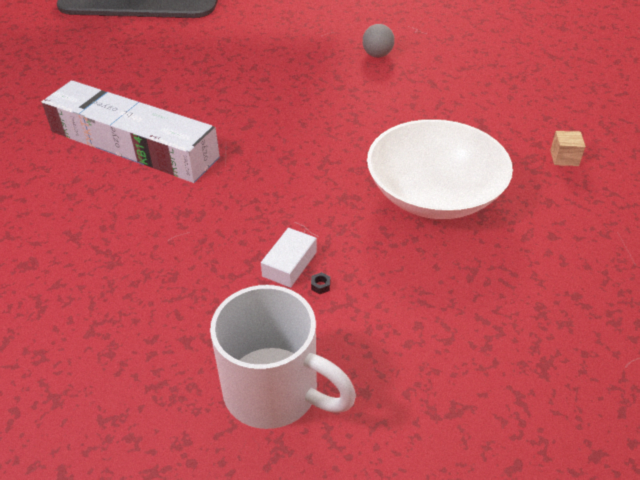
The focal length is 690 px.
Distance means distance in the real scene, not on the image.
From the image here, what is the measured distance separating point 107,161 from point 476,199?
37.6cm

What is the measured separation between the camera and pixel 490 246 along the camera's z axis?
0.622 m

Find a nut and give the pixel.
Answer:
(318, 279)

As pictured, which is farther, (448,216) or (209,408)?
(448,216)

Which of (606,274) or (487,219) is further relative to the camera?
(487,219)

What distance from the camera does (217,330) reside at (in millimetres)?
475

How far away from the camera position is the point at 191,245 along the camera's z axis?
62.6cm

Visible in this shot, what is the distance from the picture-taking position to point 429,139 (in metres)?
0.696

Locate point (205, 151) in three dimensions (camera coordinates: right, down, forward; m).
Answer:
(-0.114, -0.088, 0.687)

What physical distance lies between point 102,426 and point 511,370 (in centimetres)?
30.8

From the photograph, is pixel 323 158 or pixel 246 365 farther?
pixel 323 158

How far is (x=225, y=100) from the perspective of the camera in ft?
2.597

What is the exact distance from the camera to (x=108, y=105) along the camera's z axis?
2.347ft

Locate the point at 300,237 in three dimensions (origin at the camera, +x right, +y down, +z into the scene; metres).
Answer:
(-0.017, -0.002, 0.605)

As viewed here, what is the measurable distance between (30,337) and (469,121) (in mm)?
494

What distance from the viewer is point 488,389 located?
0.516 m

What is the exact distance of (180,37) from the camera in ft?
2.937

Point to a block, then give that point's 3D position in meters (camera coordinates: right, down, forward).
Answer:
[289,257], at (-0.026, 0.015, 0.588)

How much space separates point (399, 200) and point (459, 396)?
184 mm
